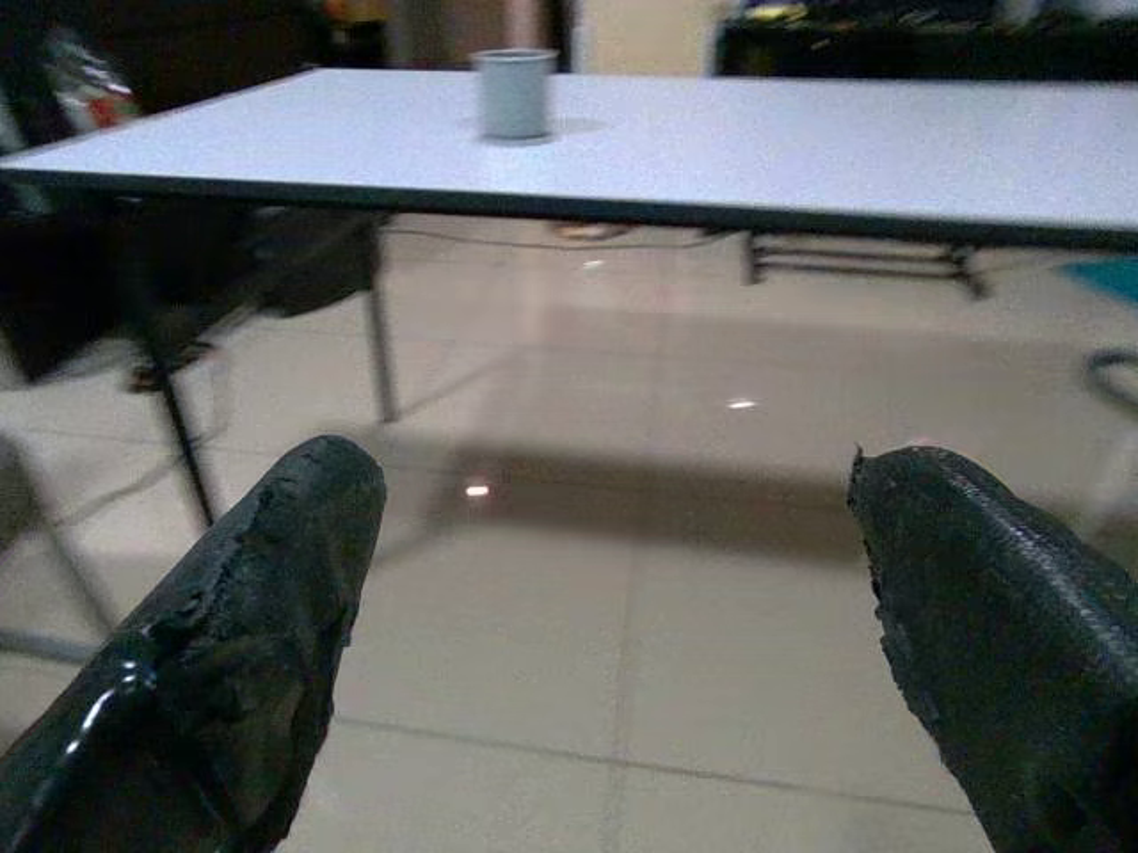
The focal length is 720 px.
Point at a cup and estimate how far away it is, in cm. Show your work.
Position in the image: (511, 75)
Edge pixels: (480, 94), (546, 94)
Apparent size = 546 - 480 = 66 px
Physical size: about 6.5 cm
Depth = focal length * physical size / apparent size = 720 * 6.5 / 66 = 70.9 cm
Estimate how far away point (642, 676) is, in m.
0.94
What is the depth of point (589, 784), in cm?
82.9
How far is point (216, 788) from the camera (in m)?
0.06
